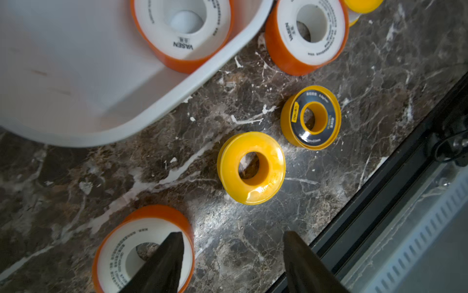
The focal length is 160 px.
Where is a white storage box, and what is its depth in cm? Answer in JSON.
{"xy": [86, 84], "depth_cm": 12.9}
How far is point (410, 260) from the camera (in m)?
0.209
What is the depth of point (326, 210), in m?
0.185
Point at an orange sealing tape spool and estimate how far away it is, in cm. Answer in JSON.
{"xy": [184, 18], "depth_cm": 14.0}
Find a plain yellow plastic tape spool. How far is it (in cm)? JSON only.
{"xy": [254, 190], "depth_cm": 14.0}
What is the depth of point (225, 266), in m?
0.164
